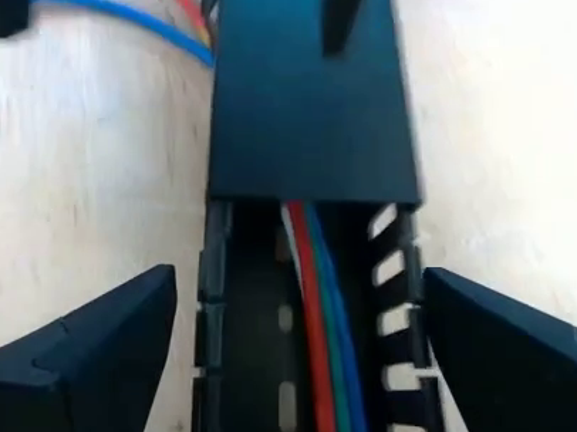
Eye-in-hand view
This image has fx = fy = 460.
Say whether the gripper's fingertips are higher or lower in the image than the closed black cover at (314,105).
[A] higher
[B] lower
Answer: [B]
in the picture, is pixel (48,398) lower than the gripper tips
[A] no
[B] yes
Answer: [B]
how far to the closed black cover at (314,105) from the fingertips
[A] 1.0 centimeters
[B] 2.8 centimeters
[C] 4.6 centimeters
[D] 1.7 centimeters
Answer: [C]
